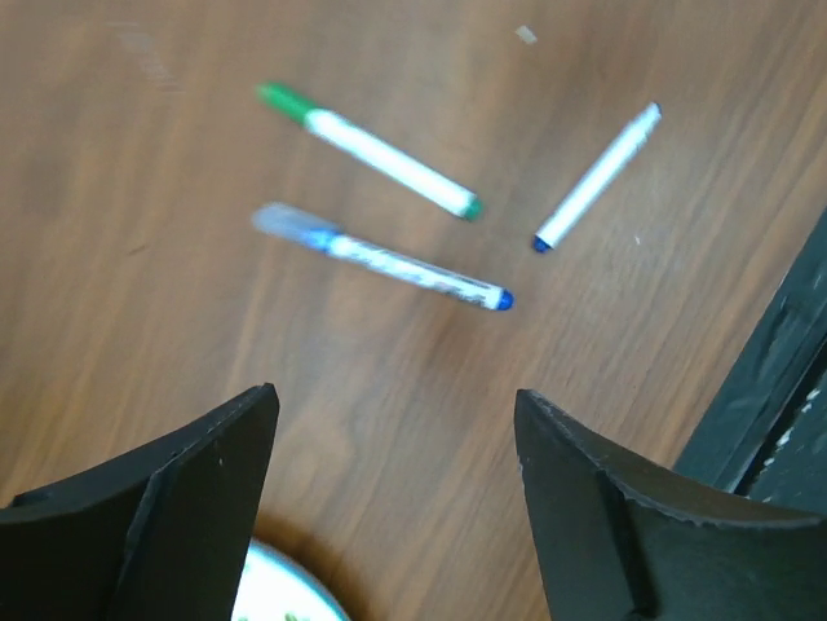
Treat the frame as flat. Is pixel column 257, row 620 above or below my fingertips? Below.
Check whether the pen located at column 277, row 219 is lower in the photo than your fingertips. Nope.
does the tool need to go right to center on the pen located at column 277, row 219 Nope.
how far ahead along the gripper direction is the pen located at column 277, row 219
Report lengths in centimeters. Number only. 12.5
